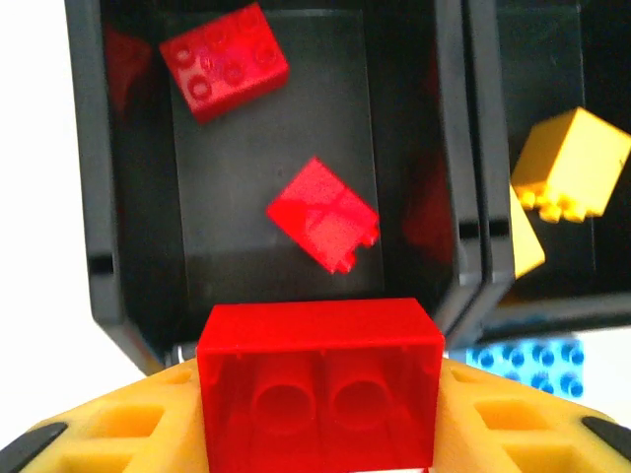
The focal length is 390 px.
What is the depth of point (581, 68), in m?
0.211
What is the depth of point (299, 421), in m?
0.076
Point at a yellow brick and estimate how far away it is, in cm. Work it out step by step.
Pixel: (575, 153)
Opposite edges: (546, 220), (592, 114)
Size in the image = sqrt((592 - 546)**2 + (220 - 114)**2) = 116 px
True size ~ 5.4 cm
Depth = focal length * true size / size in the image = 390 * 5.4 / 116 = 18.2 cm
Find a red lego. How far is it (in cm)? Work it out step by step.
Pixel: (316, 386)
Opposite edges: (201, 391), (438, 383)
Size in the image = sqrt((438 - 201)**2 + (391 - 383)**2) = 237 px
True size ~ 4.5 cm
Depth = focal length * true size / size in the image = 390 * 4.5 / 237 = 7.4 cm
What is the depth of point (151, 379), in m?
0.080
